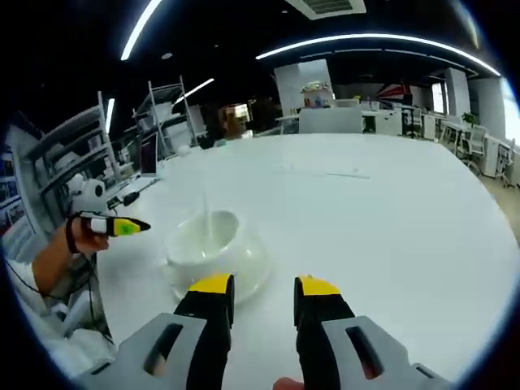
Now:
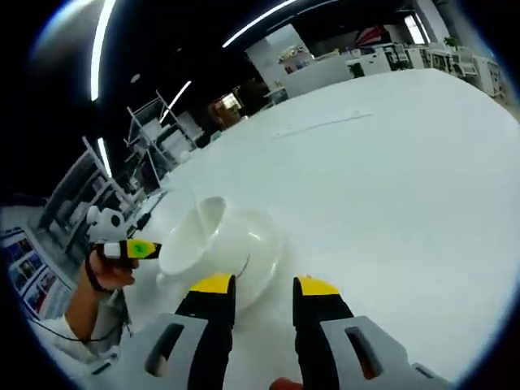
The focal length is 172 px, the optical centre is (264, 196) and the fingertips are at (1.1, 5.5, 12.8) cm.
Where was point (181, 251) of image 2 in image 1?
[187, 246]
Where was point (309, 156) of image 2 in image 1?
[305, 198]
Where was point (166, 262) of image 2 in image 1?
[174, 253]
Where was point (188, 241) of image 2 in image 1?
[190, 238]
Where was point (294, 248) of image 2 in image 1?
[280, 270]
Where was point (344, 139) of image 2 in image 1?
[339, 192]
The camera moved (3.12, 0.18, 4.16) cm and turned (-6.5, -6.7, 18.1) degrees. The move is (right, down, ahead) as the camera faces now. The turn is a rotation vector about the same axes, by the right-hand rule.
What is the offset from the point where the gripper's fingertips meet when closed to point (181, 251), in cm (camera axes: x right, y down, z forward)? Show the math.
Match in image 1: (187, 246)
Lens distortion: large, but it has little effect on this depth
Without the rotation = (187, 246) rotated by (6.5, 6.7, -18.1) degrees = (226, 241)
Disparity in x = 226 - 181 = 45 px
Pixels from centre = 226 - 264 = -38 px
Depth = (focal length * move right - pixels from centre * move ahead) / disparity = (172 * 3.12 - (-38) * 4.16) / 45 = (536.64 - (-158.08)) / 45 = 694.72 / 45 = 15.4 cm
Right of the camera ~ -8.4 cm
Down from the camera ~ 5.6 cm
From the fingertips = (right, down, depth) - fingertips = (-8.4, 5.6, 15.4) - (1.1, 5.5, 12.8) = (-9.5, 0.1, 2.6) cm
Between the fingers? no
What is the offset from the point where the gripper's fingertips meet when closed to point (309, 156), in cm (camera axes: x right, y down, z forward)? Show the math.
Match in image 1: (305, 198)
Lens distortion: too large to triangulate
Depth ~ 29.0 cm
Right of the camera ~ 8.1 cm
Down from the camera ~ -7.1 cm
From the fingertips = (right, down, depth) - fingertips = (8.1, -7.1, 29.0) - (1.1, 5.5, 12.8) = (7.0, -12.6, 16.2) cm
Between the fingers? no
